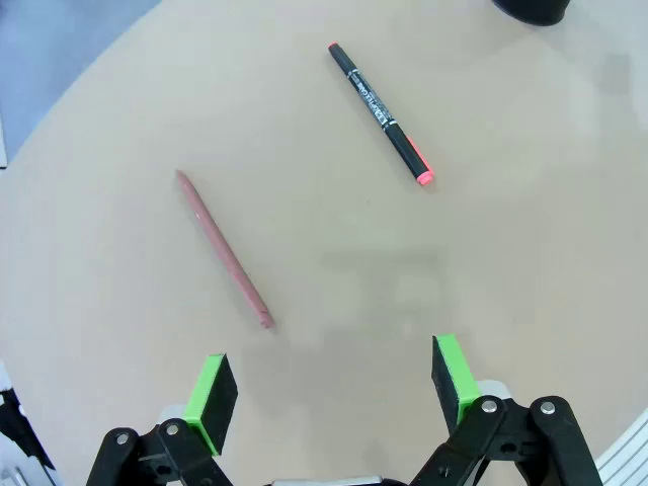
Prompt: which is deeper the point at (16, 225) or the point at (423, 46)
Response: the point at (16, 225)

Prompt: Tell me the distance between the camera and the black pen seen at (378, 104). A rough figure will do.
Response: approximately 25 cm

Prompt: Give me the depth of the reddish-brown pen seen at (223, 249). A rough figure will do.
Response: approximately 26 cm

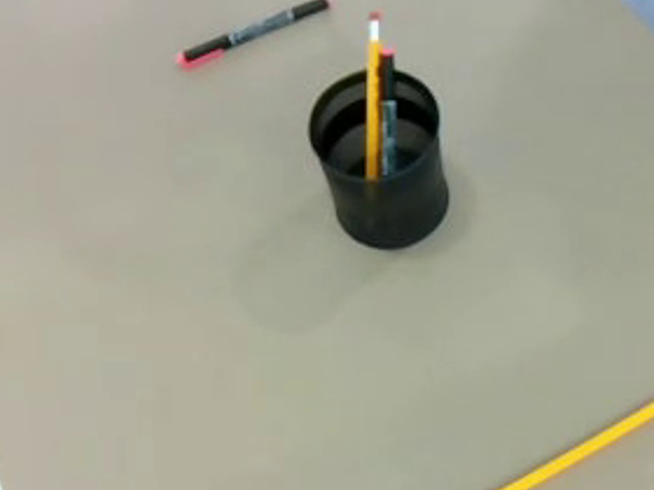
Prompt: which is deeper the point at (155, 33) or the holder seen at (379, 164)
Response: the point at (155, 33)

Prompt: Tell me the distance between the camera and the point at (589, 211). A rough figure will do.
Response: approximately 57 cm

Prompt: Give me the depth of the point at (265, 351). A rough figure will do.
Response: approximately 57 cm

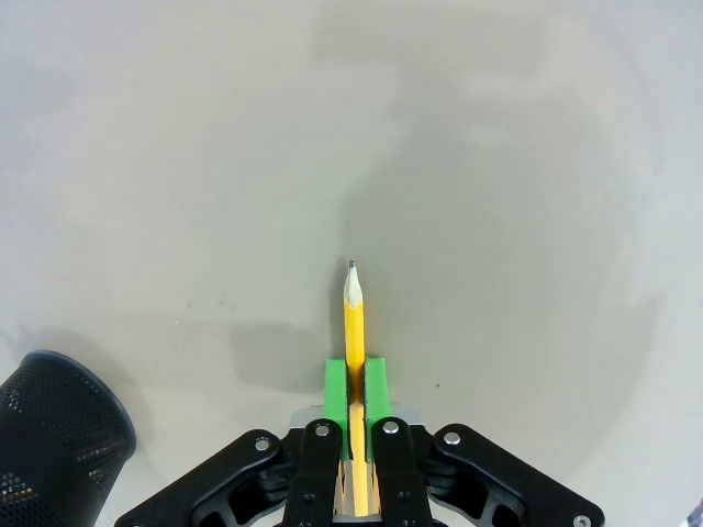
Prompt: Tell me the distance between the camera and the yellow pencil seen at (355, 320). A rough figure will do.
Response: approximately 15 cm

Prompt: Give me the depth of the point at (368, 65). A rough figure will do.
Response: approximately 12 cm

